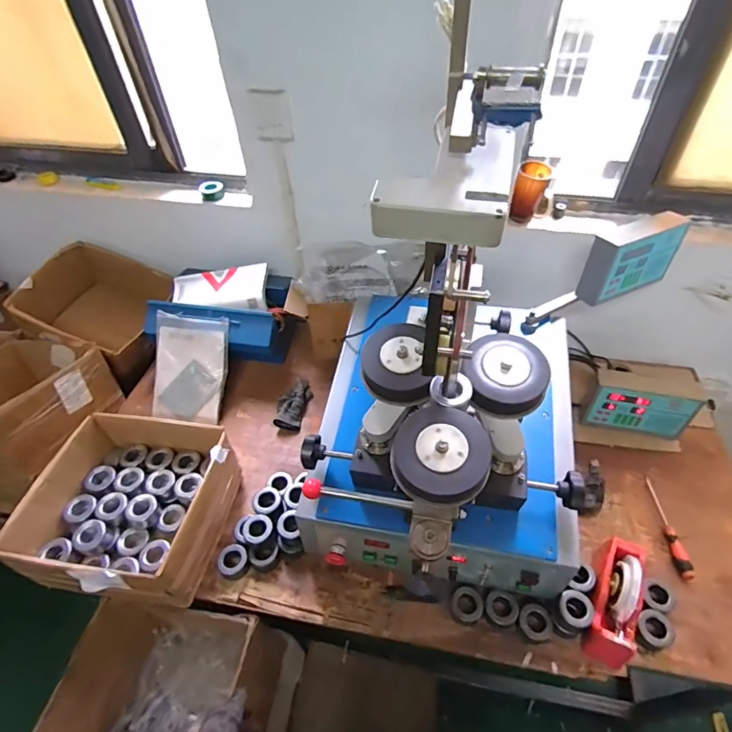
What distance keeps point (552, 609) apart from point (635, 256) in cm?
72.3

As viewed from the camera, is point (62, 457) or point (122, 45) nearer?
point (62, 457)

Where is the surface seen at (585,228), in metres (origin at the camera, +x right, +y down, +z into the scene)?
(0.513, -0.320, 1.023)

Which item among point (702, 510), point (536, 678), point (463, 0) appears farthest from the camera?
point (536, 678)

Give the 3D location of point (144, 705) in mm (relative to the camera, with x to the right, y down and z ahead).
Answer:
(-446, 685, 883)

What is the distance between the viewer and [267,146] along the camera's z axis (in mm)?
1061

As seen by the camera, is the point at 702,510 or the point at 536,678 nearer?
the point at 702,510

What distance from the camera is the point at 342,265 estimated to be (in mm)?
1158

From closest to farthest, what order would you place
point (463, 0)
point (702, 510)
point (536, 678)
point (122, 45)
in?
point (463, 0), point (702, 510), point (122, 45), point (536, 678)

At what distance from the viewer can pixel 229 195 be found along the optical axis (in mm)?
1225

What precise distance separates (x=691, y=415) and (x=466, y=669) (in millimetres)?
926

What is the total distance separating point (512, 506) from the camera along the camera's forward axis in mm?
730

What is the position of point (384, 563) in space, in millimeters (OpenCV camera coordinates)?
(37, 383, 840)

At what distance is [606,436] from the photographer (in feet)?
3.537

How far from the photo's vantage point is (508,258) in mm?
1142

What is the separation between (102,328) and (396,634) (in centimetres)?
128.0

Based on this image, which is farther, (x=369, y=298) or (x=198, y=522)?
(x=369, y=298)

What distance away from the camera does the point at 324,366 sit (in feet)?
4.201

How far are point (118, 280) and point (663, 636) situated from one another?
64.81 inches

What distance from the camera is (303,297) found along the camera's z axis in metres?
1.192

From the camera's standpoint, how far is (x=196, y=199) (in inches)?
48.13

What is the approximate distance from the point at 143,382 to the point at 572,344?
1221mm

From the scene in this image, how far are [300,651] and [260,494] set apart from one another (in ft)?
2.282
